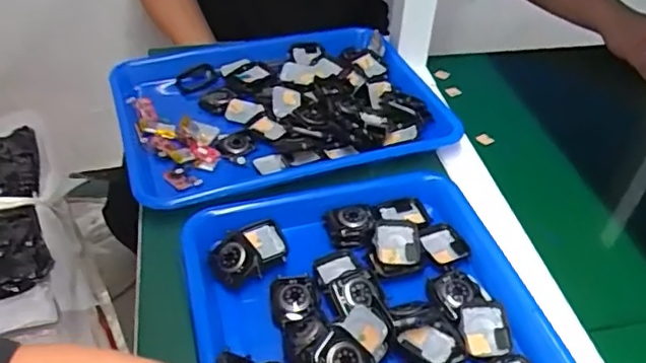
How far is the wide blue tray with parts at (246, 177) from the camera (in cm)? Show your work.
Opposite edges: (128, 175), (451, 110)
Actual span ≈ 37.7 cm
Span in pixels = √((451 - 128)² + (175 - 110)²) = 329 px
Focal length ≈ 580 px
Depth = focal length × actual span / span in pixels = 580 × 37.7 / 329 = 66.5 cm
